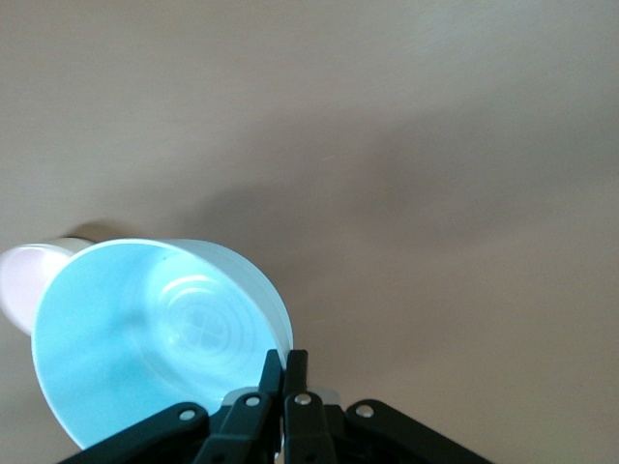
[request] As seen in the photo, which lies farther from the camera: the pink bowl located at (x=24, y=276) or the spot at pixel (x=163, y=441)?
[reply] The pink bowl located at (x=24, y=276).
